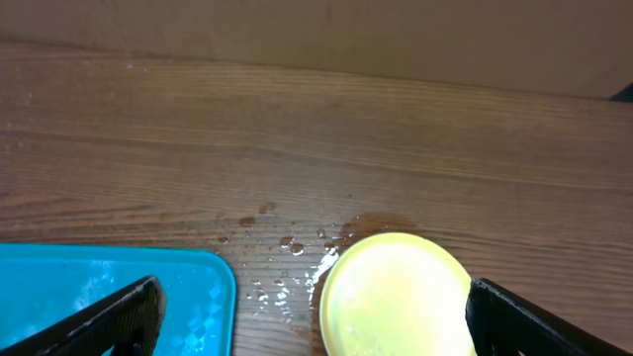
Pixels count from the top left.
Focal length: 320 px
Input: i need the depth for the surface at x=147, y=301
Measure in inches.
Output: approximately 3.4in
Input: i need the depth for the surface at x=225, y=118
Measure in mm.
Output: approximately 476mm
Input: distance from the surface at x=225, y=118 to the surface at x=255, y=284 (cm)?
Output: approximately 24.3cm
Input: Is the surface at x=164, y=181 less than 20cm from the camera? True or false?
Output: false
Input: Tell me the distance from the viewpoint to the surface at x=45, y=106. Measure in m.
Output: approximately 0.466m
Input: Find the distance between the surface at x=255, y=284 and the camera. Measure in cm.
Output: approximately 38.5cm
